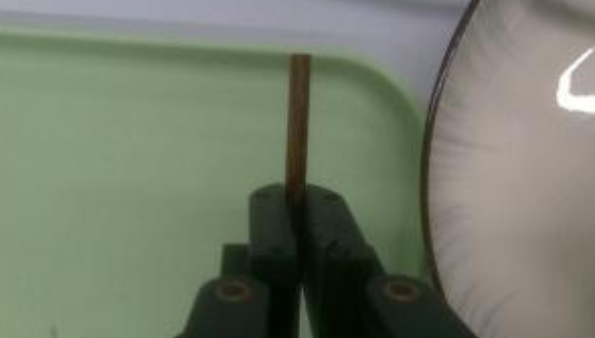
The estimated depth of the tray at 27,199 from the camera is 6 in.
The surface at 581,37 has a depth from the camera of 5 in.
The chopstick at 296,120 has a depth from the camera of 5 in.
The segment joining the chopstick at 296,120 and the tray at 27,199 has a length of 4 in.
